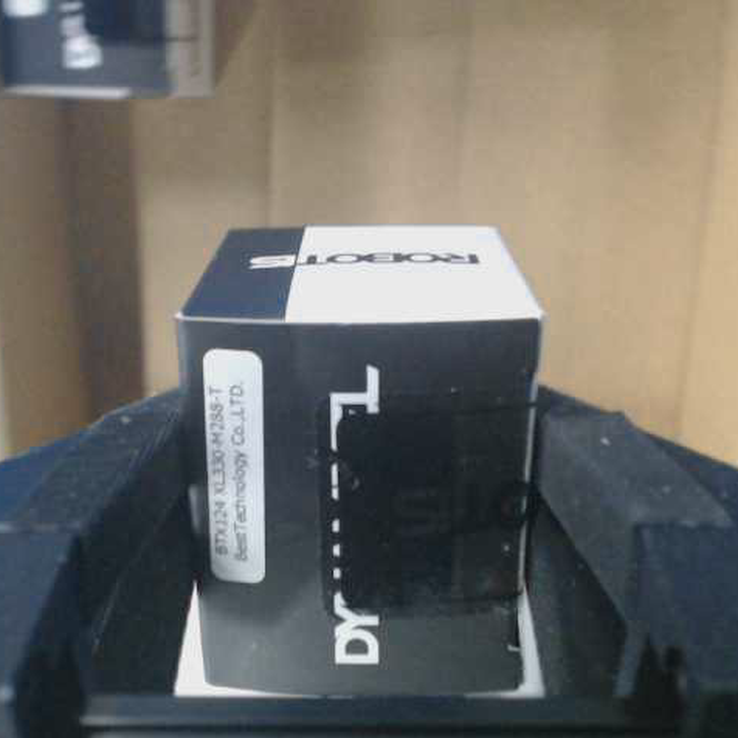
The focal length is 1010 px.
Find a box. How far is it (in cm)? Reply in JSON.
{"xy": [360, 363], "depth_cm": 12.9}
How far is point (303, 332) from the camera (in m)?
0.126
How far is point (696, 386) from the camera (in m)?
0.327
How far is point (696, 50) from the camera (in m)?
0.300
